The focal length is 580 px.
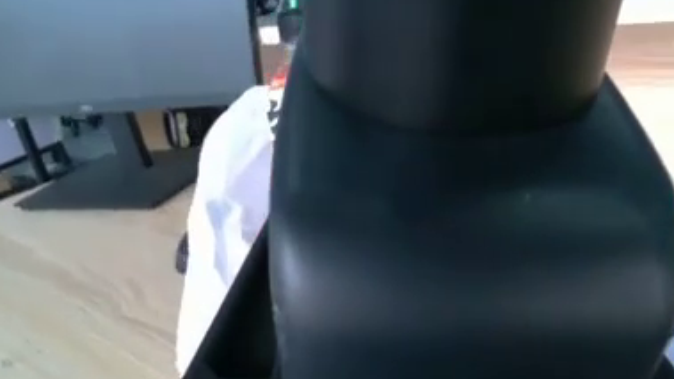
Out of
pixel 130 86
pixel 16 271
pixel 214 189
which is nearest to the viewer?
pixel 214 189

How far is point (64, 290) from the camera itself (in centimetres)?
55.2

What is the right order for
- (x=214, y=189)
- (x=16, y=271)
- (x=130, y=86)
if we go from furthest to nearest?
1. (x=130, y=86)
2. (x=16, y=271)
3. (x=214, y=189)

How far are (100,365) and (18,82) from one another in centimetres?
50.8

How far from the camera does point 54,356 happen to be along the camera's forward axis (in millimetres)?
447

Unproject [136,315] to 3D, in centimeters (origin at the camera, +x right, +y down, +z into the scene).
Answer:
(-16.5, 10.4, 48.5)

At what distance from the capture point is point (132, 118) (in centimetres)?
80.8

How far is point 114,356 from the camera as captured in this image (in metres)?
0.43

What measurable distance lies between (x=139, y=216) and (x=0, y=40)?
0.977ft

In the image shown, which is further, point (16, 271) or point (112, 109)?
point (112, 109)

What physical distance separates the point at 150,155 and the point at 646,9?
68.4 cm

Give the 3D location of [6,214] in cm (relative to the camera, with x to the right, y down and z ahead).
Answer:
(-43.5, 3.4, 79.3)

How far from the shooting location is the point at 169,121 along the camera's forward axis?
90.1cm

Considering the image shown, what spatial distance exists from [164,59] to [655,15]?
540 mm

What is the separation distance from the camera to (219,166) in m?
0.43

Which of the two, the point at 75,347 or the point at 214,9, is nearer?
the point at 75,347

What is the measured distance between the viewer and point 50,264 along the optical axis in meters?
0.62

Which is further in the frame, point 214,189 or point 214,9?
point 214,9

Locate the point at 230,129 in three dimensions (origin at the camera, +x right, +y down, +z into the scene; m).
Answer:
(-0.081, -0.045, 0.453)

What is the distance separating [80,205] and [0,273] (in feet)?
0.52

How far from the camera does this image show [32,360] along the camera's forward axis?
44.8cm

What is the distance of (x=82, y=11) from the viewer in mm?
742

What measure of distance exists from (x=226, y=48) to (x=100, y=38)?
0.576ft
